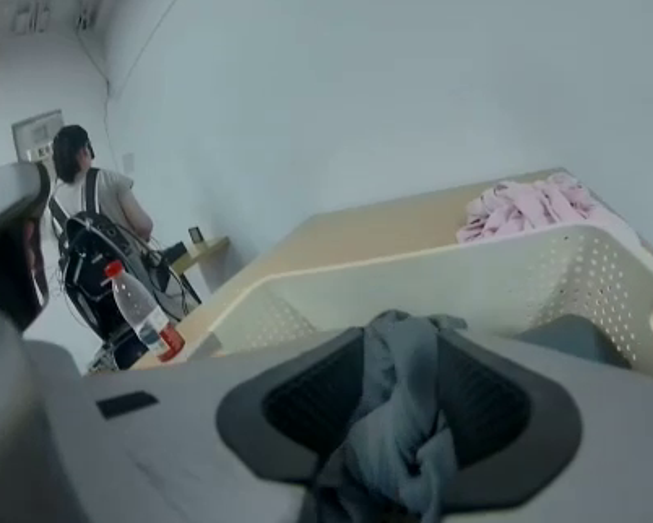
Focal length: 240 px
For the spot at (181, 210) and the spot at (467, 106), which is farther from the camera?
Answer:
The spot at (181, 210), it's more distant.
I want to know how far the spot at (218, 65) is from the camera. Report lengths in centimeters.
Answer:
Depth: 101.8 centimetres.
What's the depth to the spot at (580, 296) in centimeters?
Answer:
I'd estimate 15.3 centimetres.
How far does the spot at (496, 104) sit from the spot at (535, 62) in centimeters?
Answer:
Close to 19.8 centimetres.
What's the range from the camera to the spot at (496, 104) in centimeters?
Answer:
Maybe 56.0 centimetres.
